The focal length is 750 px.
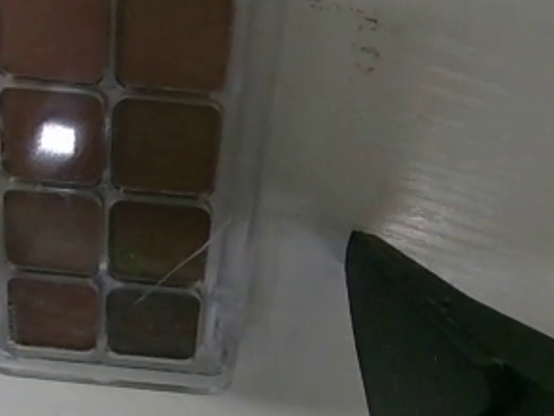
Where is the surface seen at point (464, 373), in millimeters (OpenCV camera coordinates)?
(21, 19, 88)

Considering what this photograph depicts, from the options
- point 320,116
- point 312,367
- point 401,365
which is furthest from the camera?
point 312,367

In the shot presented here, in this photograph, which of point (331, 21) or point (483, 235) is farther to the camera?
point (483, 235)

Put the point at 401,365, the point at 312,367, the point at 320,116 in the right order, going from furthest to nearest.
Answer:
the point at 312,367 > the point at 320,116 > the point at 401,365

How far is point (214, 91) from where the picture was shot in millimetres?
130

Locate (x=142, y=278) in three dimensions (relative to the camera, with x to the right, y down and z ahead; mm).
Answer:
(-28, 15, 153)

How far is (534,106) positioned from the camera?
13.8cm

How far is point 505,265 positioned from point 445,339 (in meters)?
0.068

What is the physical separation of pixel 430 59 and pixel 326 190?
0.103 ft

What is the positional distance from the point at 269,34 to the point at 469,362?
65 mm

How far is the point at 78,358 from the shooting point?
0.165 m

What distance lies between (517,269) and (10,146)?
4.08 inches

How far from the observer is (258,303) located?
0.160 m

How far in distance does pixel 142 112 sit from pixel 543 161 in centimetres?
7.5

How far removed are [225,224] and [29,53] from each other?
50mm

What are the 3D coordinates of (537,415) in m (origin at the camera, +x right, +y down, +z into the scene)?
(0.024, 0.019, 0.073)

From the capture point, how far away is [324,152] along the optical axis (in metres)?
0.140

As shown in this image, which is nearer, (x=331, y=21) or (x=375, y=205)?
(x=331, y=21)

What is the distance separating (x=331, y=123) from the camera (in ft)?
0.450

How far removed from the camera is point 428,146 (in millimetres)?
141

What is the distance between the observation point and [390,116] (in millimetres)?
137

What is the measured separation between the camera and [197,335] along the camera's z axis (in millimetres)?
162

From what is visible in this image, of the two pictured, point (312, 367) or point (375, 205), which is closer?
point (375, 205)
